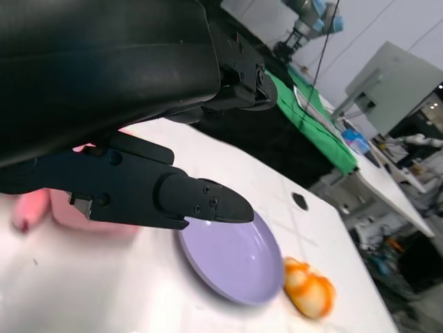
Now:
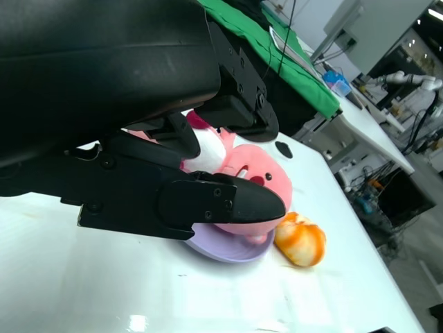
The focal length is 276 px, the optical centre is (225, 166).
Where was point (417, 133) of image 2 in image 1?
[439, 196]
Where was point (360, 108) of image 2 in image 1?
[379, 166]
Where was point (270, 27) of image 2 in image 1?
[295, 86]
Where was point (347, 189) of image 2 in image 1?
[363, 247]
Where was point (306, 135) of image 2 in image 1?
[323, 188]
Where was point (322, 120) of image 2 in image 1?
[339, 175]
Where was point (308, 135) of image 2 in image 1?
[325, 188]
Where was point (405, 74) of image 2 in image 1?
[425, 137]
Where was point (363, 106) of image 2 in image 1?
[381, 165]
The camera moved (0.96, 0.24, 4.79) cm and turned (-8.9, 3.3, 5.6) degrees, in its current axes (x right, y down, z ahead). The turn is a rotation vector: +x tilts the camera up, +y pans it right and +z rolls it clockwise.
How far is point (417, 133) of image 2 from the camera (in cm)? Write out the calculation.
Match in image 1: (439, 196)
Lens distortion: small
With the camera's turn undone = (439, 196) rotated by (8.9, -3.3, -5.6) degrees = (415, 133)
Parallax in x = 415 - 417 = -2 px, too small to triangulate
Depth ≈ 222.7 cm
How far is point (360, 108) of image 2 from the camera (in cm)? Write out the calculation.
Match in image 1: (379, 166)
Lens distortion: small
With the camera's turn undone = (379, 166) rotated by (8.9, -3.3, -5.6) degrees = (358, 109)
Parallax in x = 358 - 360 = -2 px, too small to triangulate
Depth ≈ 152.4 cm
